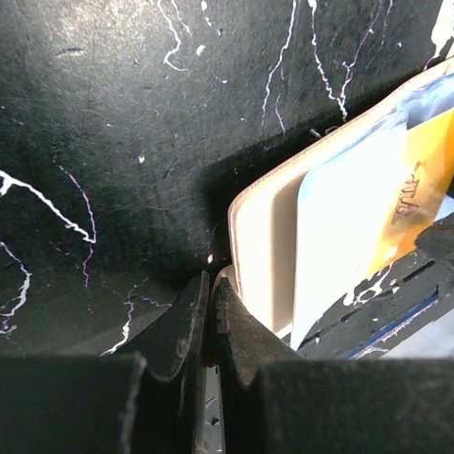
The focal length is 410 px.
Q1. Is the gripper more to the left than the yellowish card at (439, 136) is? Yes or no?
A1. Yes.

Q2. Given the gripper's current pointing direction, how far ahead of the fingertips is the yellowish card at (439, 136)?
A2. The yellowish card at (439, 136) is 0.040m ahead.

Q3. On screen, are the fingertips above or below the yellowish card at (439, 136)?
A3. The fingertips appear below the yellowish card at (439, 136) in the photo.

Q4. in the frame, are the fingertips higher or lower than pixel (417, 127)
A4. In the frame, the fingertips appear lower than pixel (417, 127).

